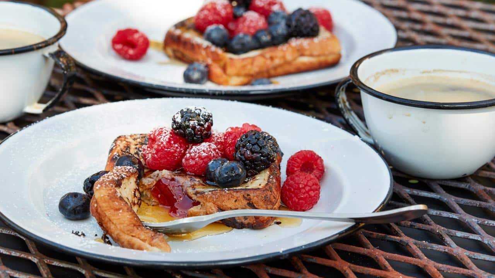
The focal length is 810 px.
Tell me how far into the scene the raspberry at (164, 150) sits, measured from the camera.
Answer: 49.8cm
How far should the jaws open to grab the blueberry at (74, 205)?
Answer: 1.8cm
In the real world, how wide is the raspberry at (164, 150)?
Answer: 2.7cm
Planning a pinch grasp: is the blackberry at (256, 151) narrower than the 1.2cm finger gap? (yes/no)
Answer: no
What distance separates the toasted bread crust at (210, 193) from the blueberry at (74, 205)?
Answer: 7.9cm
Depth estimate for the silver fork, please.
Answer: 43.6cm
